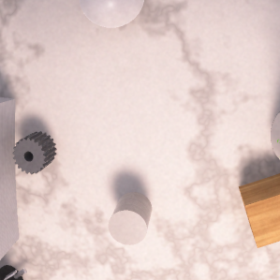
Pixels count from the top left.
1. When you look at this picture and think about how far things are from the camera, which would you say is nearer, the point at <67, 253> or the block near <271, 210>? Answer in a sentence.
Checking the point at <67, 253> against the block near <271, 210>, the one with less depth is the block near <271, 210>.
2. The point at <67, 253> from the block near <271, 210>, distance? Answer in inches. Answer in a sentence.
The straight-line distance between the point at <67, 253> and the block near <271, 210> is 7.0 in.
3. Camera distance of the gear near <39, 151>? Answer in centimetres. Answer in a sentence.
The camera sees the gear near <39, 151> at a depth of 24.7 cm.
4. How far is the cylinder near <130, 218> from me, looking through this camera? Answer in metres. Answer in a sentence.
Measured from the camera, the cylinder near <130, 218> is 0.237 m away.
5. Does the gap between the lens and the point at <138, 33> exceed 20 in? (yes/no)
No
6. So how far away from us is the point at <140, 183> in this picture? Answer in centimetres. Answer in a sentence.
From where the picture was taken, the point at <140, 183> is about 26.6 cm away.
